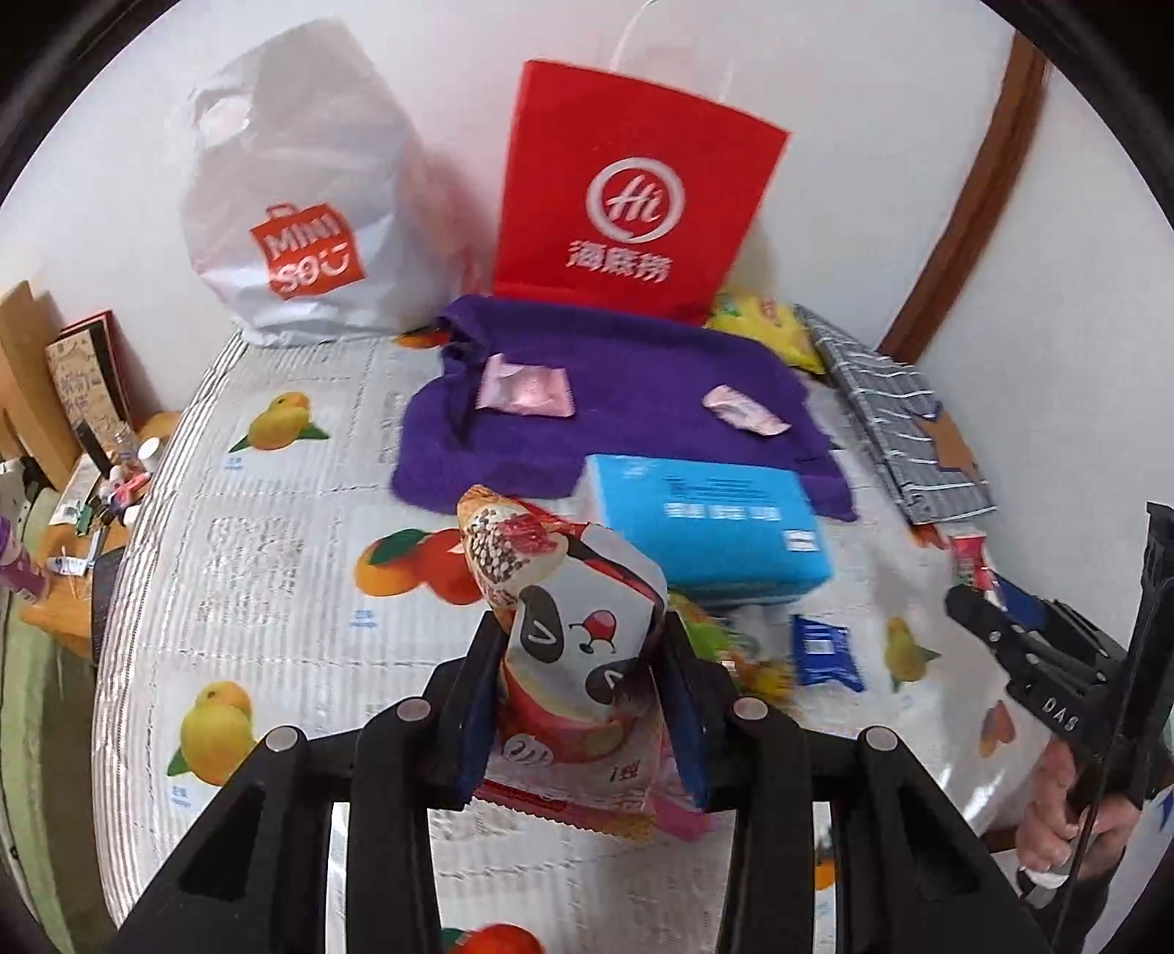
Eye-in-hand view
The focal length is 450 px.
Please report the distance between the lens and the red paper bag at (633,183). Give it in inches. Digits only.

12.3

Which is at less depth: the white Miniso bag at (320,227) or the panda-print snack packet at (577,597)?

panda-print snack packet

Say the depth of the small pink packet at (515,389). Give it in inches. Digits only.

13.2

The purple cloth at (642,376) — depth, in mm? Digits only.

415

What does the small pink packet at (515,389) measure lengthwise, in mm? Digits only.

71

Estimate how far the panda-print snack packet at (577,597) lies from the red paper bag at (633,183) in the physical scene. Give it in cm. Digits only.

37.4

